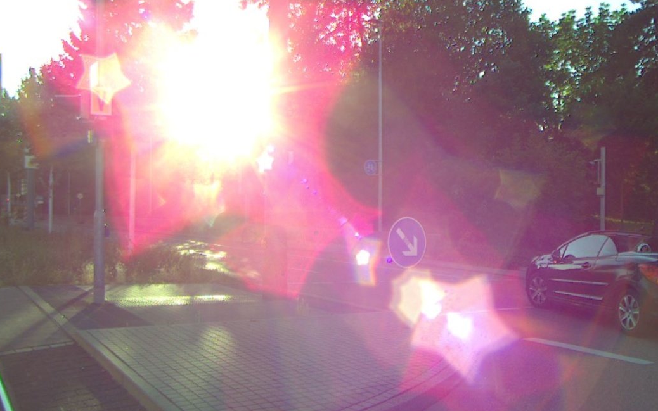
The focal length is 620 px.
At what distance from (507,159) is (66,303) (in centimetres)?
1666

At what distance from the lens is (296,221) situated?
30.8 m

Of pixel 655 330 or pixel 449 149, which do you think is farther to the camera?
pixel 449 149

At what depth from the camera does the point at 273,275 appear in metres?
10.8

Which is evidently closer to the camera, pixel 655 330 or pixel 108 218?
pixel 655 330

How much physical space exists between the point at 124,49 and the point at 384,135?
14.0 meters

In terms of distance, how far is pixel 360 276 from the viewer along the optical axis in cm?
1520

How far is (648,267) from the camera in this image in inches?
316

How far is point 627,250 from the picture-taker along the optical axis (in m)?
9.14

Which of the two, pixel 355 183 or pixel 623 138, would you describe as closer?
pixel 355 183

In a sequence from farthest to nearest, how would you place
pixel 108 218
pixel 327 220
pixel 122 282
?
pixel 108 218, pixel 327 220, pixel 122 282

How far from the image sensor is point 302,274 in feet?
49.8

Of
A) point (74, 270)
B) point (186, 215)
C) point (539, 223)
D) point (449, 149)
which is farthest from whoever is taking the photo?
point (186, 215)

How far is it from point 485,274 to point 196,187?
29168 mm

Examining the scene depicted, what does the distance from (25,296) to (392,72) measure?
2683 centimetres

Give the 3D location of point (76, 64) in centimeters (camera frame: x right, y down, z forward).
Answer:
(-597, -320, 1465)

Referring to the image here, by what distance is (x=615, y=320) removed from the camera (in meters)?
9.38

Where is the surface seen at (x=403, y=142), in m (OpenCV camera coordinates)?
(3.15, -2.57, 26.51)

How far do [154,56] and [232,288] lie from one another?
580cm

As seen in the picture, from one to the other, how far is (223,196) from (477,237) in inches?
959

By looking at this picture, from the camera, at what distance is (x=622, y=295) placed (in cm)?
839

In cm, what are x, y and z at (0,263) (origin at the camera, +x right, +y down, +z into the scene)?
(-707, 119, 1338)

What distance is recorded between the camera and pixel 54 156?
928 inches
